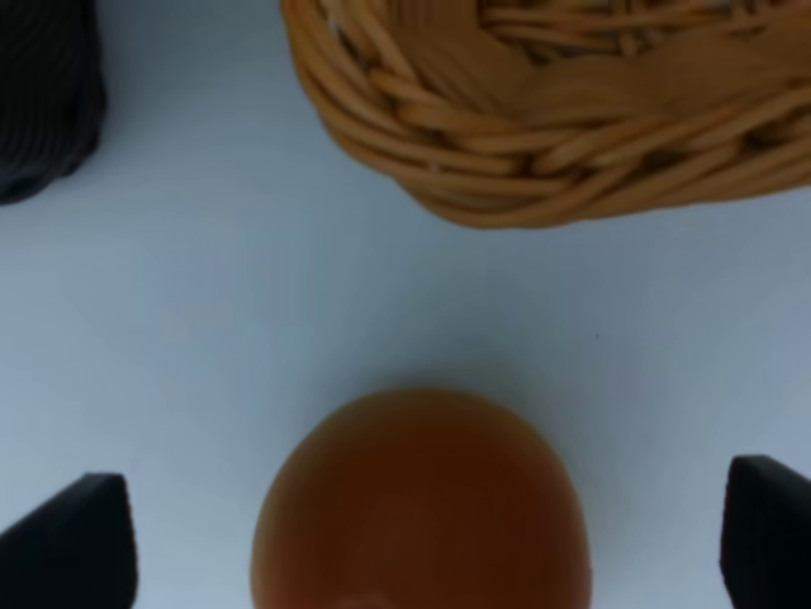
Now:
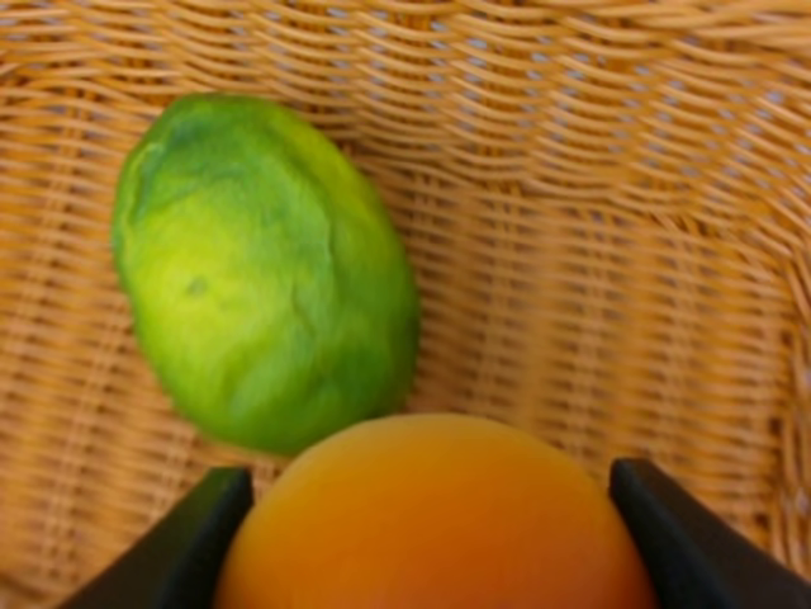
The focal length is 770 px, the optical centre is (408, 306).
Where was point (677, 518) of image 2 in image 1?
on the gripper
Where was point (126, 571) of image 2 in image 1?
on the gripper
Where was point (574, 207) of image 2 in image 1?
out of view
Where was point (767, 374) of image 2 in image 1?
out of view
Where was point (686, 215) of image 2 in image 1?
out of view
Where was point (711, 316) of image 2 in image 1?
out of view
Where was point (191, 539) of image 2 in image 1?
on the gripper
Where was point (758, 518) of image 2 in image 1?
on the gripper
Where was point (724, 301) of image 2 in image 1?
out of view
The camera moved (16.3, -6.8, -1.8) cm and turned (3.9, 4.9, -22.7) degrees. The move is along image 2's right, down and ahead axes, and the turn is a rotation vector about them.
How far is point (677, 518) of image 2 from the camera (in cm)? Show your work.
Match in image 1: it moves with the camera, so can't triangulate
Depth ≈ 10.8 cm
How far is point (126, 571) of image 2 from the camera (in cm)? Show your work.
Match in image 1: it moves with the camera, so can't triangulate
Depth ≈ 9.4 cm
